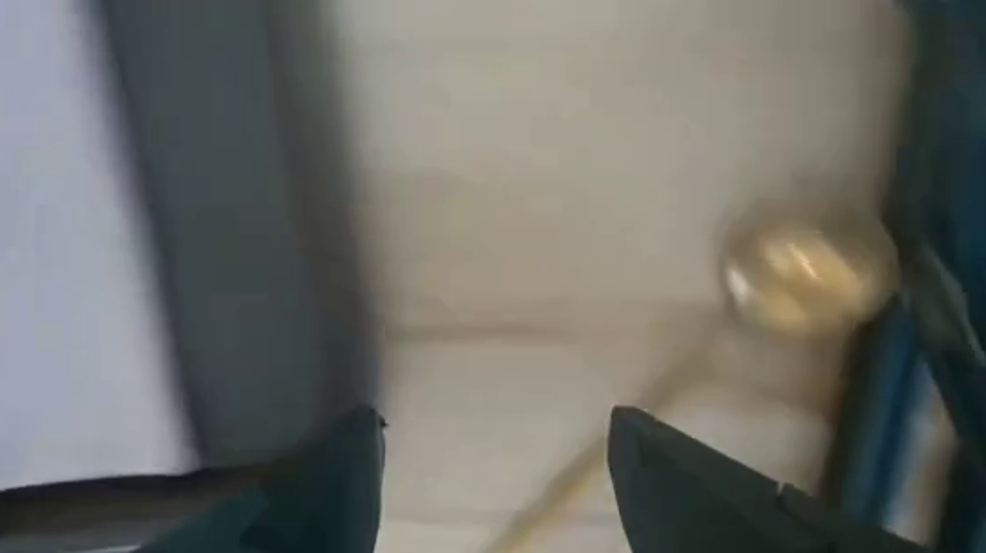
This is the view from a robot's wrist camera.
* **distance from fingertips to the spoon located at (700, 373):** 16 centimetres.
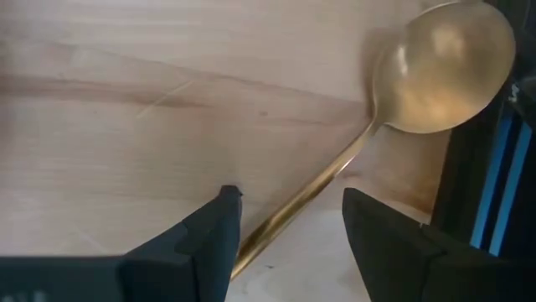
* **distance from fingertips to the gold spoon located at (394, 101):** 5 centimetres.
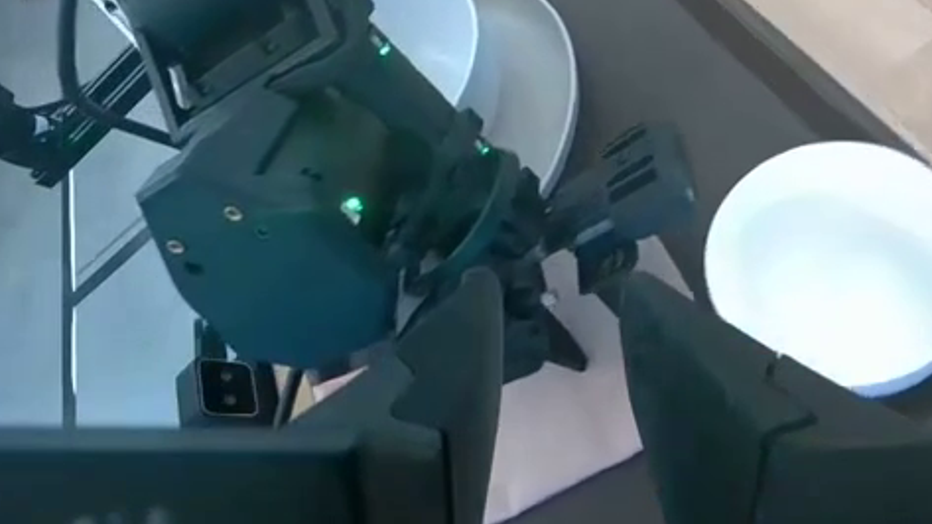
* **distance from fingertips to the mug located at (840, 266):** 21 centimetres.
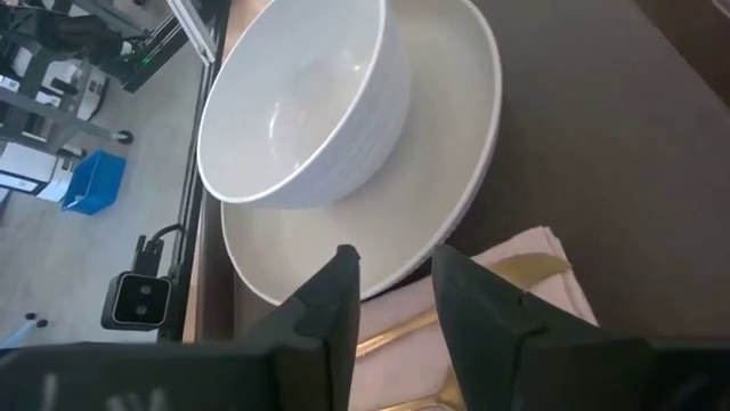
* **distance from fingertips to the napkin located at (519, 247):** 8 centimetres.
